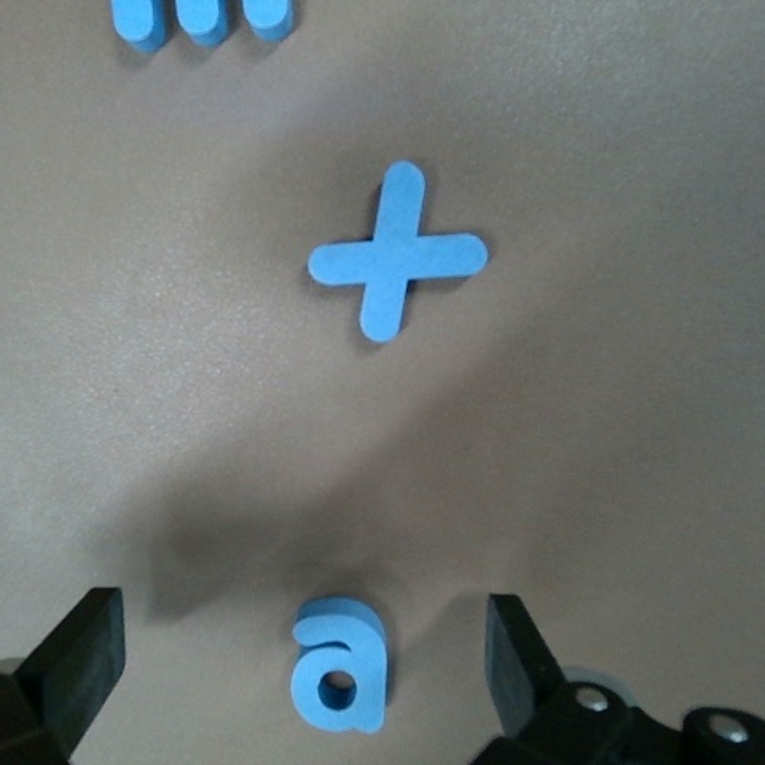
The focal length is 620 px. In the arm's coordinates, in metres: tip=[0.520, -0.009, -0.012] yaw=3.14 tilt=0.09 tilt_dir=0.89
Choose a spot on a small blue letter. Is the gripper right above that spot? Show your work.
Small blue letter: pixel (341, 633)
Spot straight below the gripper: (305, 622)
Error right in the image ≈ 0.010 m
Error up in the image ≈ 0.004 m
Image right, in the arm's axes = (cos(yaw), sin(yaw)) = (cos(3.14), sin(3.14)) = (-1.000, 0.002)
Image up, in the arm's axes = (-sin(yaw), cos(yaw)) = (-0.002, -1.000)
Move = error right × image right + error up × image up = 0.010 × (-1.000, 0.002) + 0.004 × (-0.002, -1.000) = (-0.010, -0.004) m
Target = tip + move = (0.520, -0.009) + (-0.010, -0.004) = (0.510, -0.013) m
Distance to move = √((-0.010)² + (-0.004)²) = 0.011 m
Lined up (within 0.02 m)? 0.011 < 0.02, so yes
